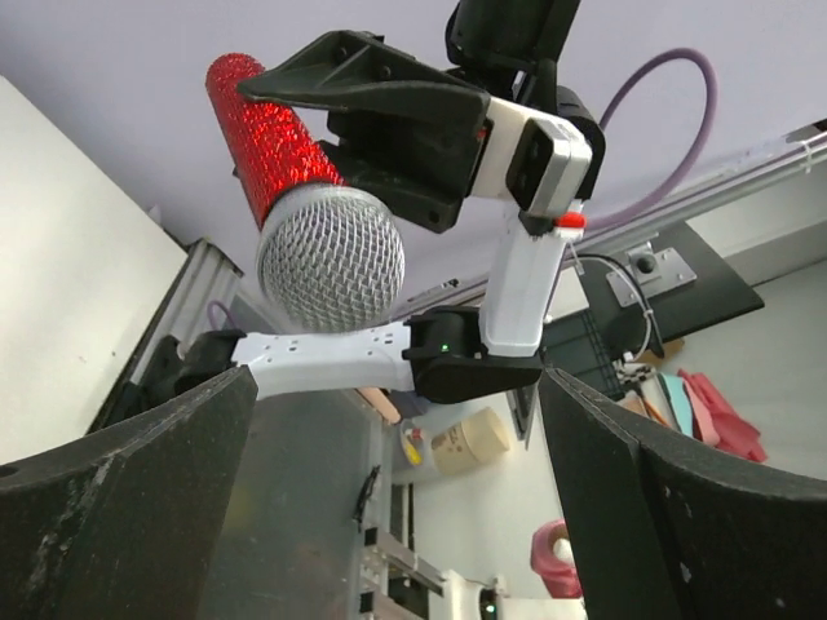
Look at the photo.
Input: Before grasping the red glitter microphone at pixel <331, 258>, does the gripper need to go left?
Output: yes
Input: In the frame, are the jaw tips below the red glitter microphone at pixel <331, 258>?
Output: yes
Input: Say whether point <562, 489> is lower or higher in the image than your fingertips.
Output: lower
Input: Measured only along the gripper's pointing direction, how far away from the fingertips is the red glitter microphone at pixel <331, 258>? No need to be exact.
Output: 0.03 meters
